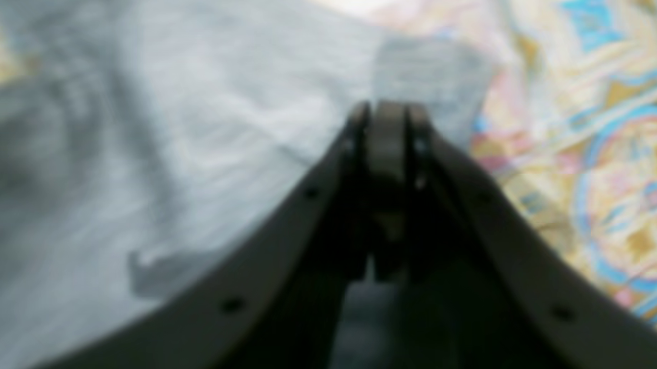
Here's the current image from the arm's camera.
depth of point column 80, row 219
(in meters)
Answer:
0.162 metres
depth of point column 34, row 71
(in meters)
Answer:
0.157 metres
depth of point column 175, row 11
(in meters)
Answer:
0.159 metres
depth of point column 275, row 108
(in meters)
Answer:
0.166 metres
